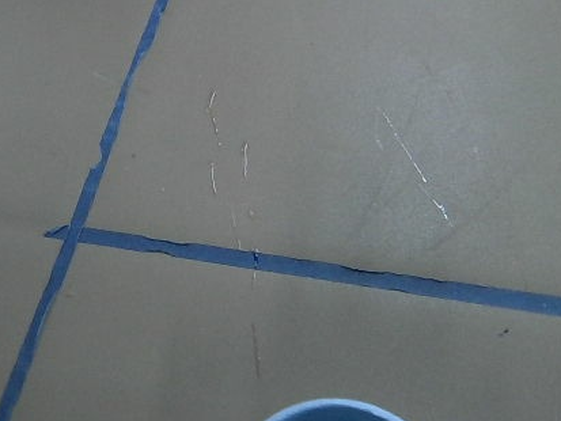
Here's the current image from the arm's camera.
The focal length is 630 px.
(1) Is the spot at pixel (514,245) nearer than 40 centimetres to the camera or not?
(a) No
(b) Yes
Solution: b
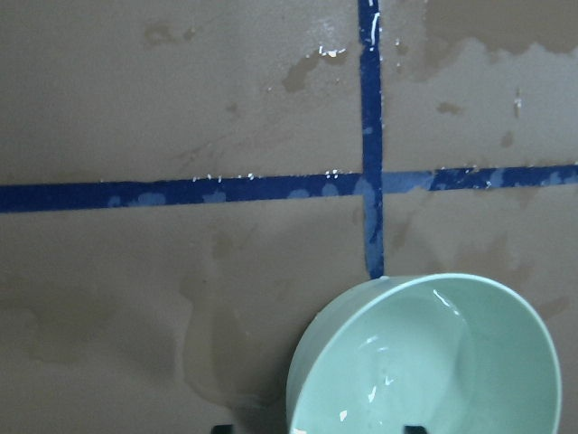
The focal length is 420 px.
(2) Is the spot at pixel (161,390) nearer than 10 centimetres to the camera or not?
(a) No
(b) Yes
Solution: a
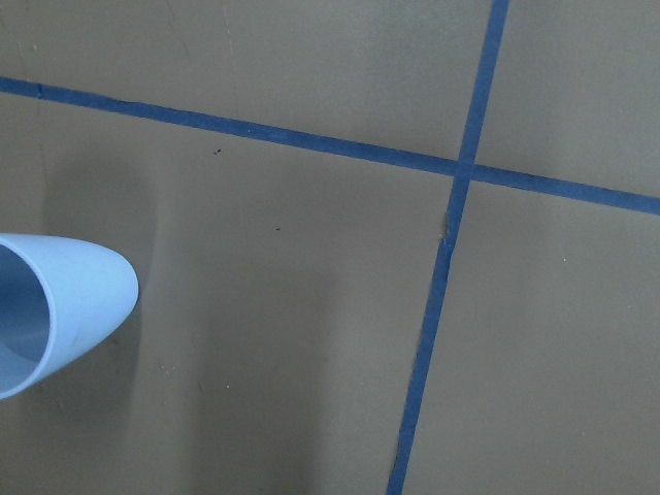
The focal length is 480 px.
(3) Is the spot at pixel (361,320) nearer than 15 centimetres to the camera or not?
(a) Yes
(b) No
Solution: b
